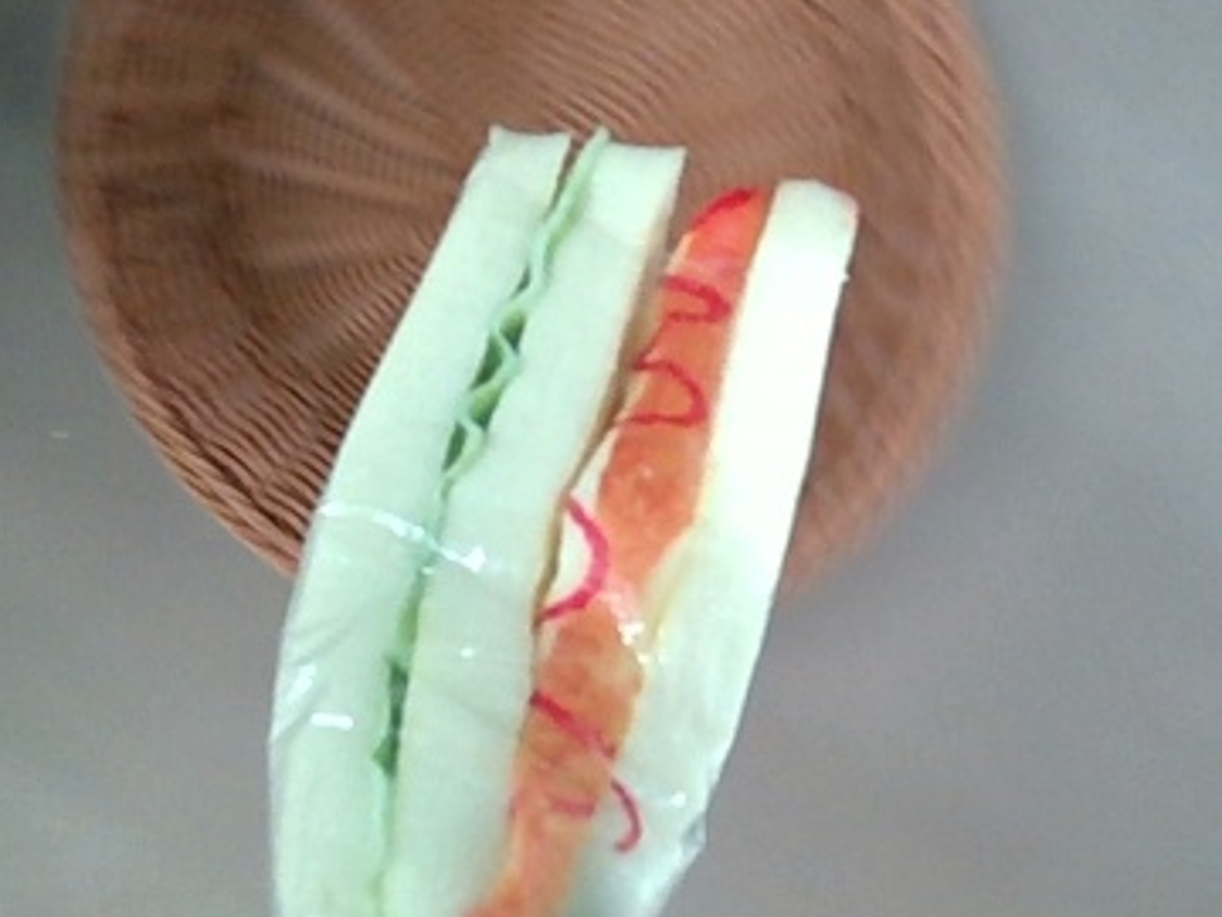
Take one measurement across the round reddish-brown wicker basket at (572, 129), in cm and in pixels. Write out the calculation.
Real size ≈ 28.6 cm
Opposite edges: (62, 120), (995, 138)
Size in the image = √((995 − 62)² + (138 − 120)²) = 933 px
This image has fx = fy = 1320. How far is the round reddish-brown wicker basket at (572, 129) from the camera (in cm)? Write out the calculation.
Depth = focal length × real size / size in the image = 1320 × 28.6 / 933 = 40.5 cm
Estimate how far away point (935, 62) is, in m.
0.37
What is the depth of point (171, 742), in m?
0.55
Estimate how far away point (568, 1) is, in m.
0.42
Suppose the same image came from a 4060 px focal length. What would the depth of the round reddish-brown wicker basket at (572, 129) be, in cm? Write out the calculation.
Depth = focal length × real size / size in the image = 4060 × 28.6 / 933 = 124.5 cm
